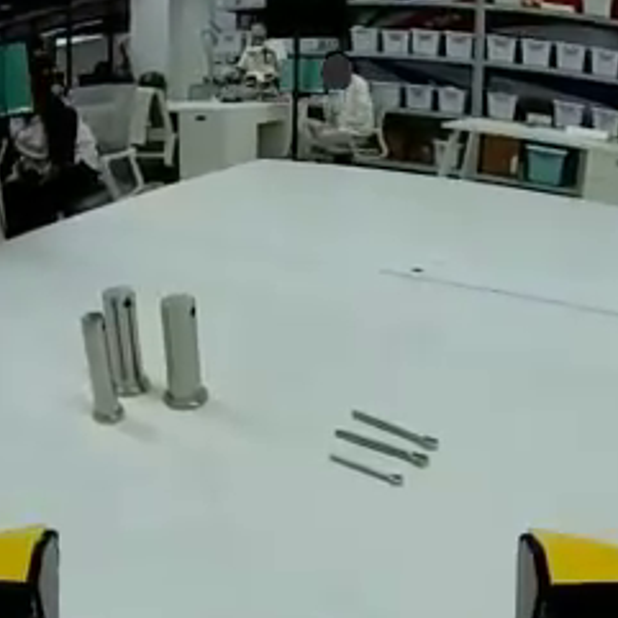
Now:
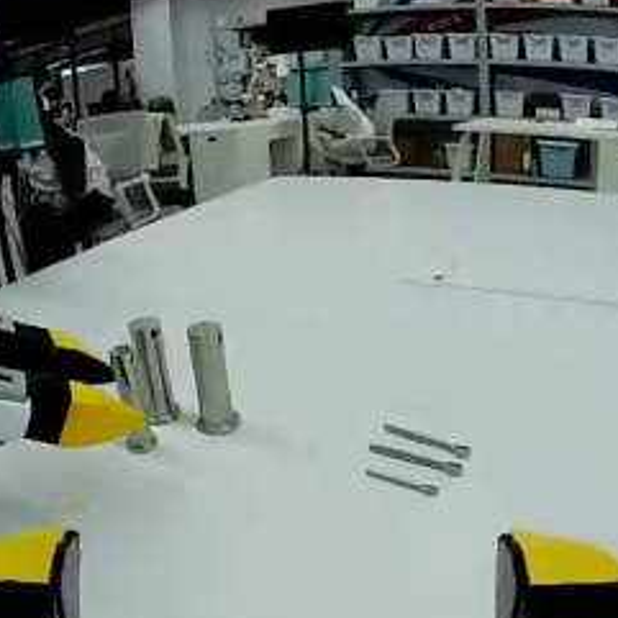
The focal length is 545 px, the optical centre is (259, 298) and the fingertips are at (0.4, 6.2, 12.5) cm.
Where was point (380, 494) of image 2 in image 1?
[345, 480]
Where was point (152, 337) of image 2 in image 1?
[125, 306]
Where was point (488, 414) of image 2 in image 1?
[459, 407]
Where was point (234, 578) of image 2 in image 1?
[196, 554]
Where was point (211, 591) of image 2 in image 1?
[172, 565]
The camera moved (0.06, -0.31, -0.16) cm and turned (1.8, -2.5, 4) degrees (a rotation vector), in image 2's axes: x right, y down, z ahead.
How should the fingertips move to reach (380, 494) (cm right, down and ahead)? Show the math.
Same point in image 1: (345, 480)
Lens distortion: too large to triangulate
Depth: about 25.0 cm
Right of the camera: about 5.9 cm
Down from the camera: about 9.6 cm
From the fingertips = (right, down, depth) - fingertips = (5.9, 9.6, 25.0) - (0.4, 6.2, 12.5) = (5.5, 3.4, 12.5) cm
Would the fingertips close on that exact spot? no
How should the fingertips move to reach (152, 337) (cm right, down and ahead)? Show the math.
Same point in image 1: (125, 306)
Lens distortion: small
Without the rotation = (125, 306) rotated by (-1.8, 2.5, -4) degrees = (151, 331)
Shift in y = 331 - 337 = -6 px, too small to triangulate
Depth: about 31.2 cm
Right of the camera = (x - centre x) * depth / focal length = (152 - 259) * 31.2 / 545 = -6.1 cm
Down from the camera = (y - centre y) * depth / focal length = (337 - 298) * 31.2 / 545 = 2.2 cm
From the fingertips = (right, down, depth) - fingertips = (-6.1, 2.2, 31.2) - (0.4, 6.2, 12.5) = (-6.5, -4.0, 18.7) cm
Would the fingertips close on that exact spot? no
